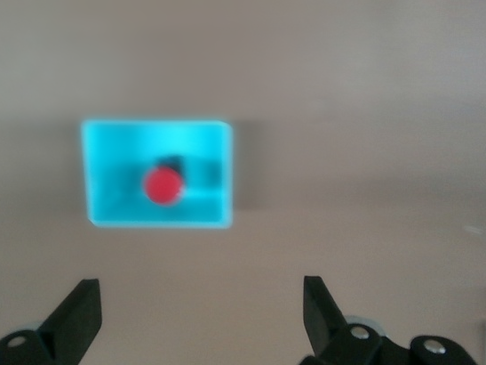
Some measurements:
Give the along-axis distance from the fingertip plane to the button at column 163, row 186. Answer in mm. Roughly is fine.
The approach depth from the fingertips to the button at column 163, row 186 is about 176 millimetres.
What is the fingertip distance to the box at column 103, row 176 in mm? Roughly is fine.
The straight-line distance between the gripper tips and the box at column 103, row 176 is 247 millimetres.
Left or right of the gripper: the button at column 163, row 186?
For alignment with the button at column 163, row 186, the direction of travel is left.
